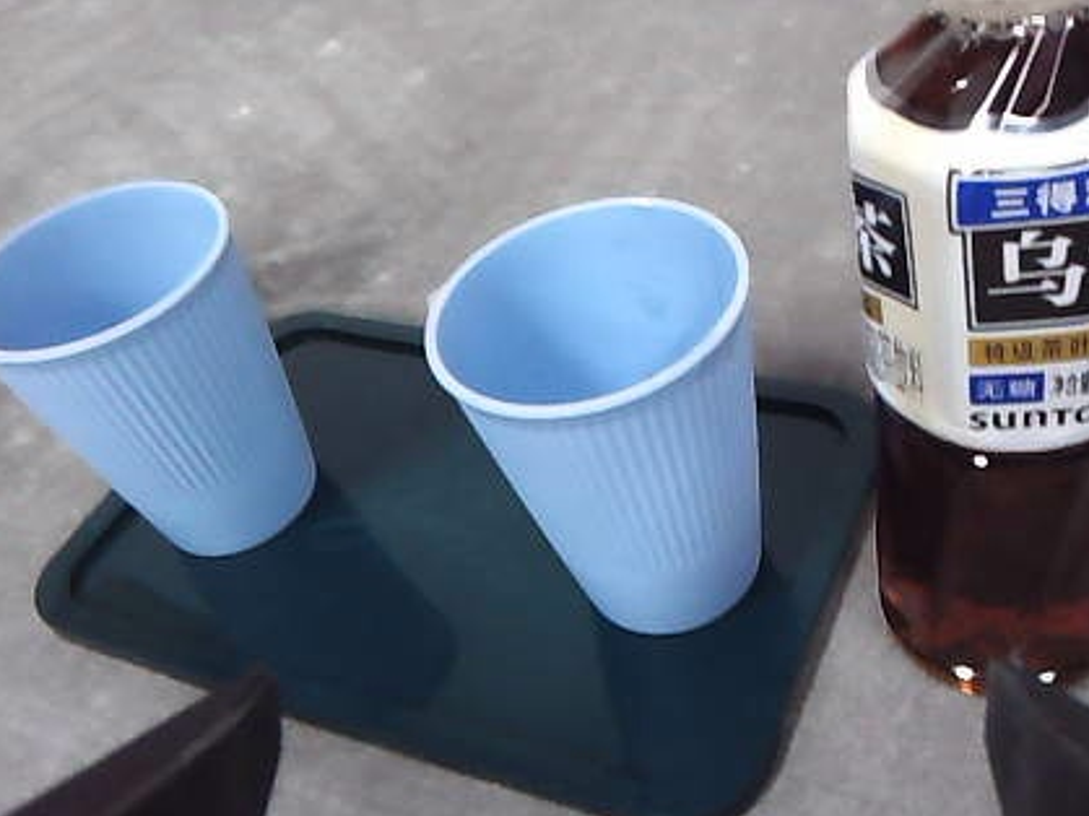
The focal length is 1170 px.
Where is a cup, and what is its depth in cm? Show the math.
Position in the image: (591, 346)
Opposite edges: (581, 205), (603, 613)
Apparent span = sqrt((603 - 581)**2 + (613 - 205)**2) = 409 px
Physical span ~ 11.6 cm
Distance = focal length * physical span / apparent span = 1170 * 11.6 / 409 = 33.2 cm
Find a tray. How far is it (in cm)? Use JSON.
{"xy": [417, 619], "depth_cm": 36.5}
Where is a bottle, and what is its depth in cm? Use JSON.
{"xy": [1022, 120], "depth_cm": 19.7}
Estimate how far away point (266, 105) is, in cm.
63.2
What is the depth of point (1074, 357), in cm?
22.4
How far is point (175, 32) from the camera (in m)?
0.725
